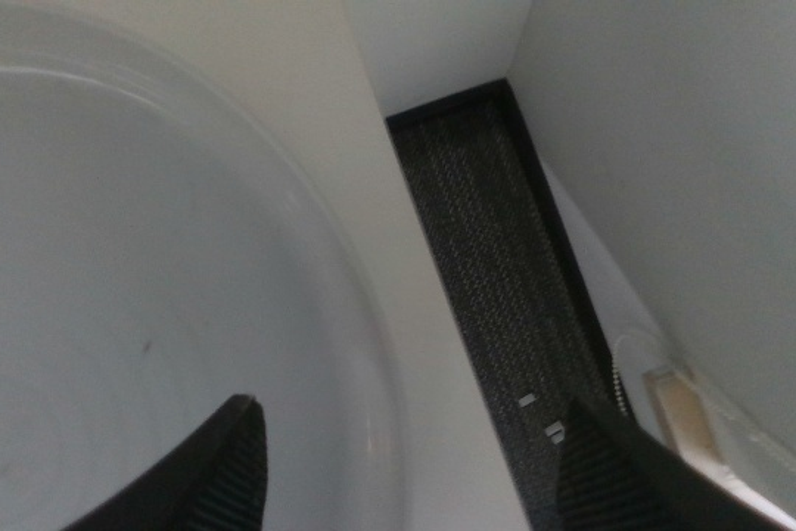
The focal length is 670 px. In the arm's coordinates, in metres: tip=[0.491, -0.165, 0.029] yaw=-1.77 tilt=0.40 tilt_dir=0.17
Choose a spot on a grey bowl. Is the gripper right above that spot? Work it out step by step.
Grey bowl: at (81, 295)
Spot straight below the gripper: (430, 404)
Gap right in the picture ~ -0.086 m
Gap up in the picture ~ 0.023 m
Picture right, in the arm's axes = (cos(yaw), sin(yaw)) = (cos(-1.77), sin(-1.77)) = (-0.198, -0.980)
Picture up, in the arm's axes = (-sin(yaw), cos(yaw)) = (0.980, -0.198)
Move = gap right * picture right + gap up * picture up = -0.086 * (-0.198, -0.980) + 0.023 * (0.980, -0.198) = (0.040, 0.080) m
Goal = tip + move = (0.491, -0.165) + (0.040, 0.080) = (0.531, -0.085) m
Distance to move = sqrt(0.040**2 + 0.080**2) = 0.089 m
Lined up (within 0.02 m)? 0.089 >= 0.02, so no
